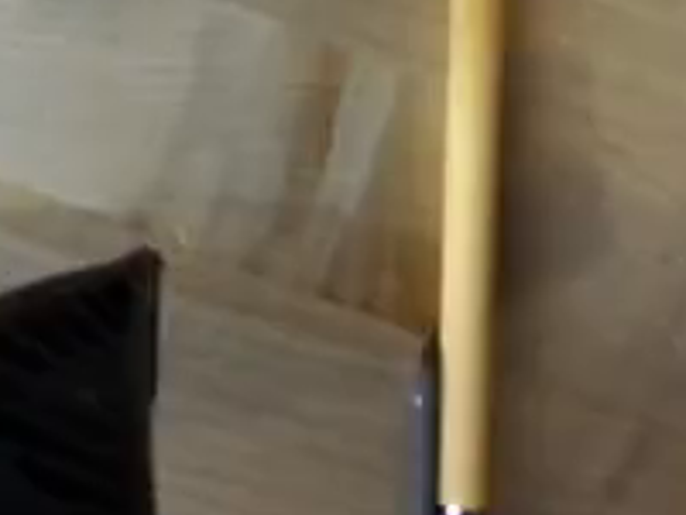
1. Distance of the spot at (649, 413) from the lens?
27.0 centimeters
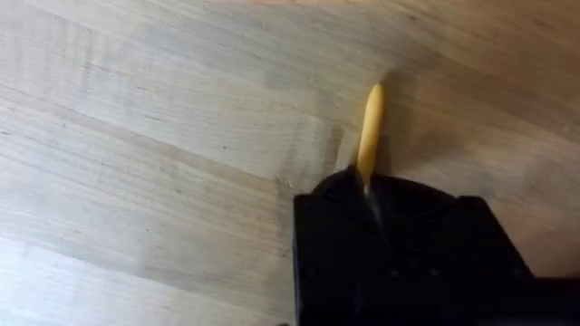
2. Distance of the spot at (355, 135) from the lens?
20.2 centimeters
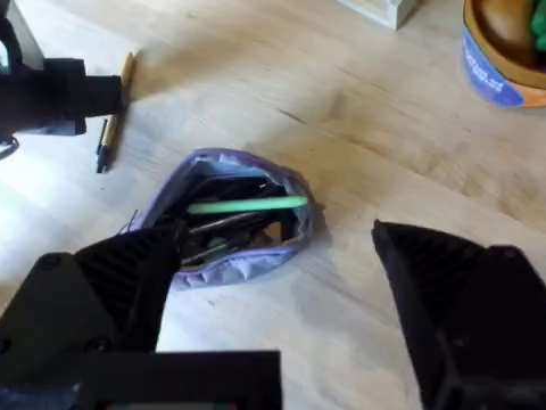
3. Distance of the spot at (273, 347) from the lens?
41.0 centimeters
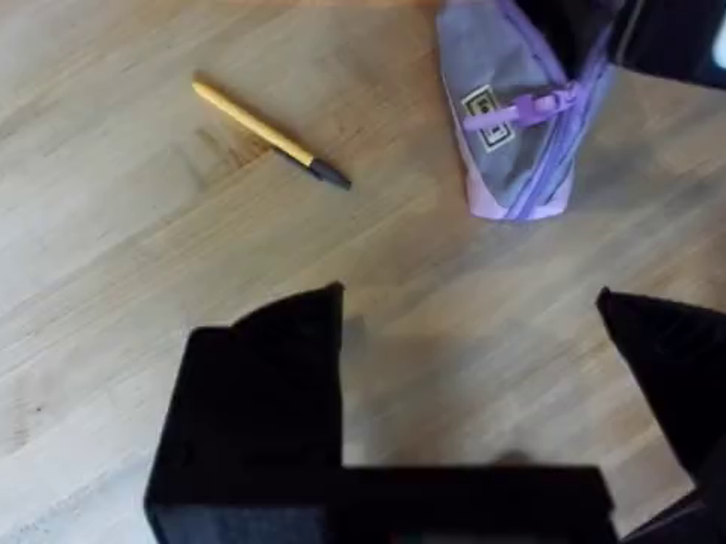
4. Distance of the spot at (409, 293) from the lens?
39.8 centimeters
